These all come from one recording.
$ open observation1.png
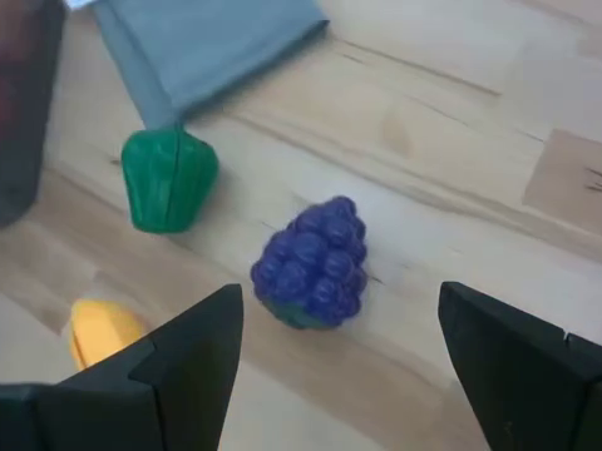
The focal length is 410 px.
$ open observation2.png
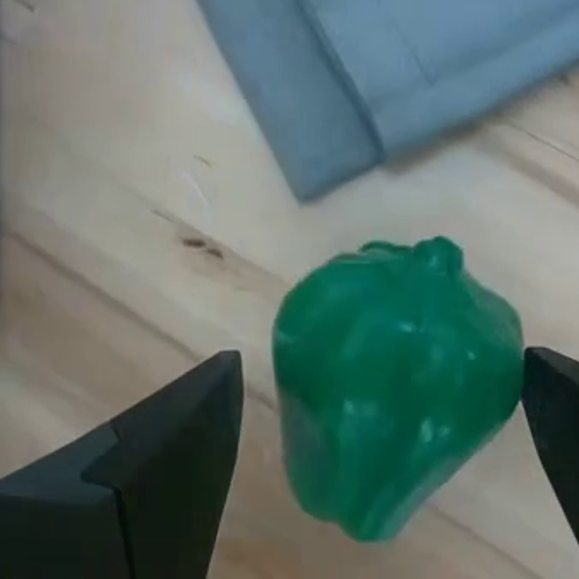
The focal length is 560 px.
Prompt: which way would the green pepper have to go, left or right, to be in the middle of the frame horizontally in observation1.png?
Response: Right.

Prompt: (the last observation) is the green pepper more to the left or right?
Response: Right.

